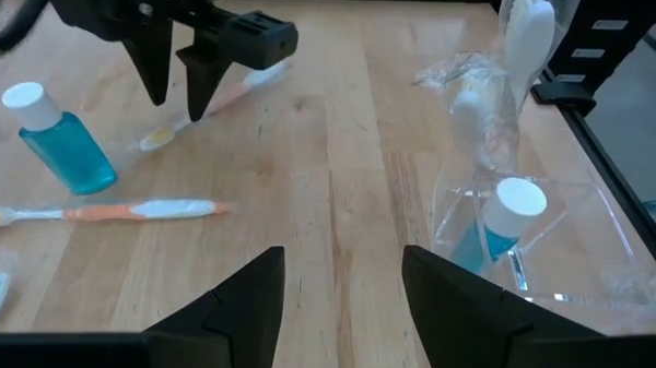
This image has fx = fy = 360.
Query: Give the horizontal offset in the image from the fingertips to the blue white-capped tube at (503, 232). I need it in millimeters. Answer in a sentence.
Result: Lining my fingers up with the blue white-capped tube at (503, 232) takes a sideways move of 84 mm to the right.
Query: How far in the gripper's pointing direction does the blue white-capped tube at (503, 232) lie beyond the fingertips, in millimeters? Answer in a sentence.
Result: For the fingertips to be even with the blue white-capped tube at (503, 232), the arm must advance 59 mm.
